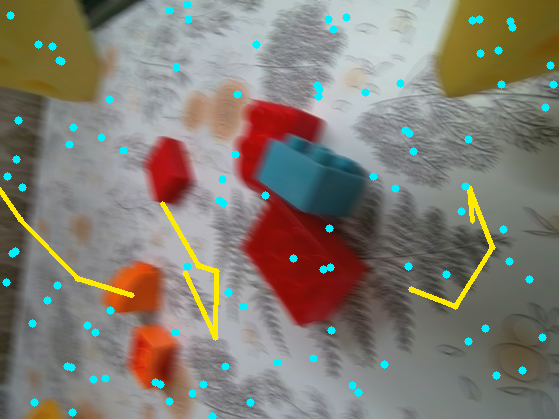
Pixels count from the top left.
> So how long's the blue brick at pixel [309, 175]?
0.044m
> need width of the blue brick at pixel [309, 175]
0.025m
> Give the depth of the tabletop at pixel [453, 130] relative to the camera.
0.121m
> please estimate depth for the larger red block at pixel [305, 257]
0.137m
